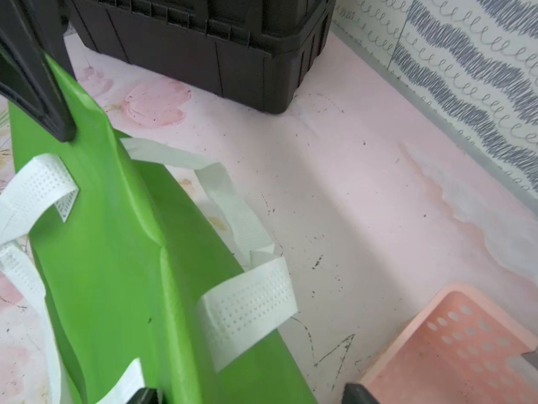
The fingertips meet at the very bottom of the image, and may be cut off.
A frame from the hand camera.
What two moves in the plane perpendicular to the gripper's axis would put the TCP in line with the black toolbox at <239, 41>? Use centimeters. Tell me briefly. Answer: Go 1.4 centimeters to the left and 12.9 centimeters up.
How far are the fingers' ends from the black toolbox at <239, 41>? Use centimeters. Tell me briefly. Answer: 35.8 centimeters in a straight line.
